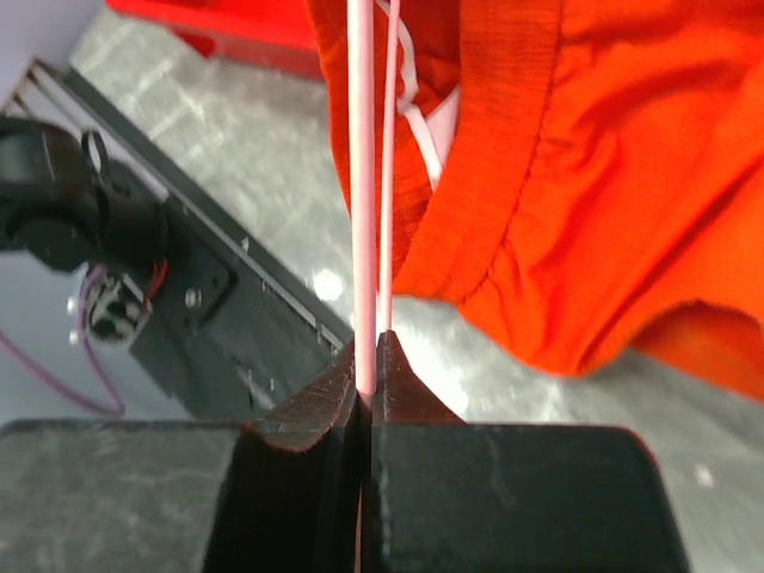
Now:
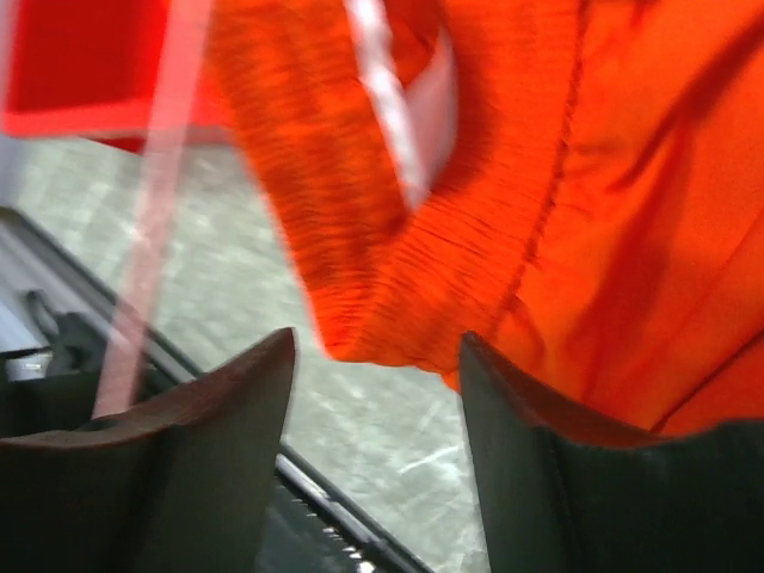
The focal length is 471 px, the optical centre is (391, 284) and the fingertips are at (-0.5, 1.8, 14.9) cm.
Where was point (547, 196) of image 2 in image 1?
[526, 171]
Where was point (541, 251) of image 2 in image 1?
[522, 207]
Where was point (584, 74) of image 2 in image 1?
[555, 89]
